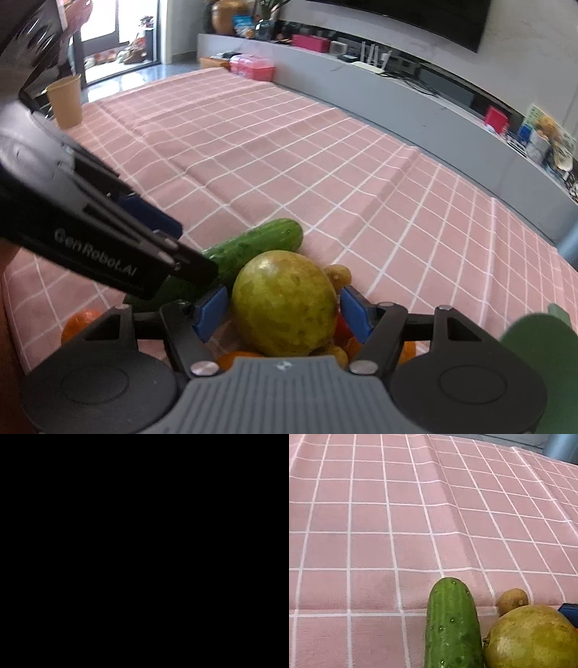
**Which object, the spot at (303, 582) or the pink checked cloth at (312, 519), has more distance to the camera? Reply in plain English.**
The pink checked cloth at (312, 519) is the more distant one.

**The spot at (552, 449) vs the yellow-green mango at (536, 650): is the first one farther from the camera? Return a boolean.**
True

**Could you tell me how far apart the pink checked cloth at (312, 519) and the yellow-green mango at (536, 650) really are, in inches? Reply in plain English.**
9 in

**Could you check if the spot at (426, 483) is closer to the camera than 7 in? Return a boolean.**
False

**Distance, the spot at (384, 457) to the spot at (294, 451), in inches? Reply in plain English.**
~5 in

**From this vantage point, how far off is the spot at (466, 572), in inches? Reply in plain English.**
10 in.

